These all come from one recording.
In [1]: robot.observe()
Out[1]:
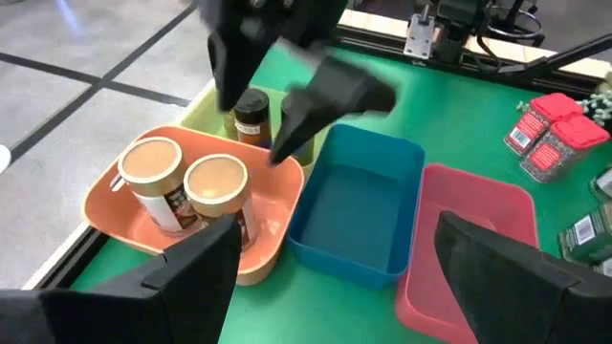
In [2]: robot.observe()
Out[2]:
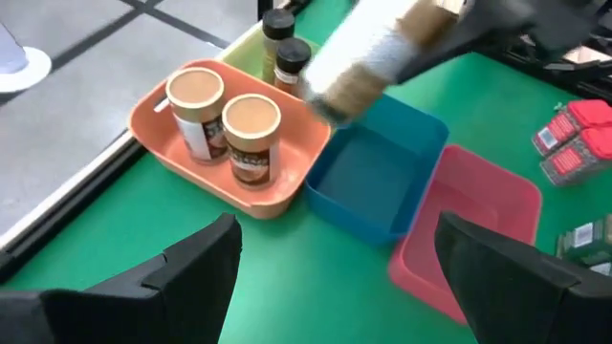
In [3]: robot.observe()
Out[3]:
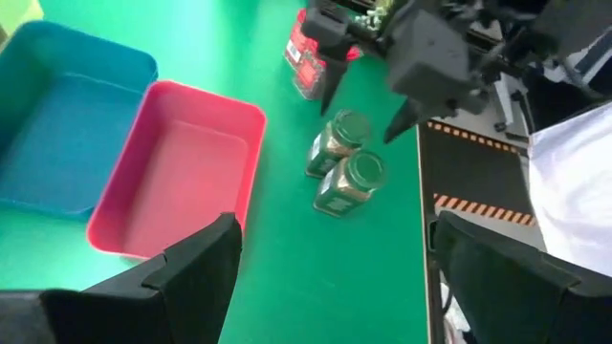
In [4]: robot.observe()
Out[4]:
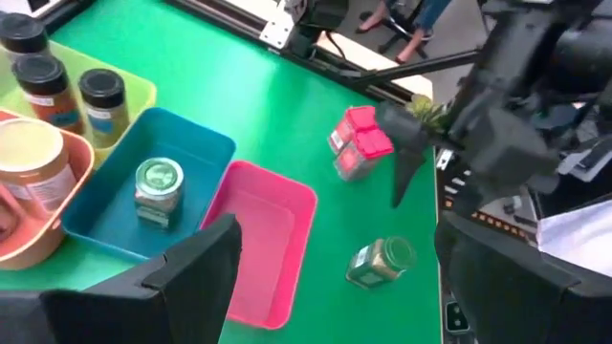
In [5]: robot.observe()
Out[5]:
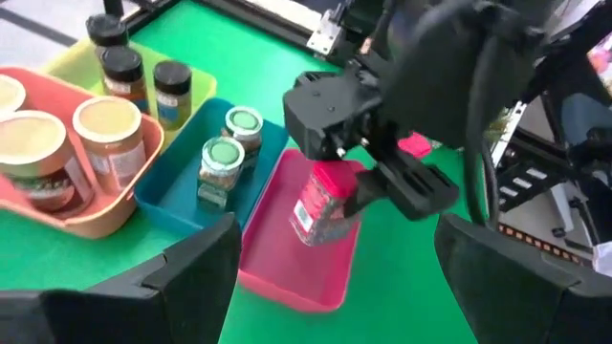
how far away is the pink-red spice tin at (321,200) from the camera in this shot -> Approximately 297 mm.
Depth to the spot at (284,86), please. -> 598 mm or so.
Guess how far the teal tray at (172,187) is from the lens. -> It's roughly 411 mm from the lens.
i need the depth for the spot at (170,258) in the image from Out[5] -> Approximately 71 mm.
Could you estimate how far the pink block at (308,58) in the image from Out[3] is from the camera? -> Its depth is about 423 mm.
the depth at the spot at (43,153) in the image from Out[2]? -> 1324 mm.
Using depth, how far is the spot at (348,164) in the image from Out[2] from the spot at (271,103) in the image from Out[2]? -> They're about 157 mm apart.
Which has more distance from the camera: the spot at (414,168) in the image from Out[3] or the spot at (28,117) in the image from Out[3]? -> Probably the spot at (414,168) in the image from Out[3].
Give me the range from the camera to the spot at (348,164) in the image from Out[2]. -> 436 mm.
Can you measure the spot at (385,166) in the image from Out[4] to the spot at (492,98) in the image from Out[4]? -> ~347 mm
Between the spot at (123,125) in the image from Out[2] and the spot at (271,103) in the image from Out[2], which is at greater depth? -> The spot at (123,125) in the image from Out[2] is more distant.
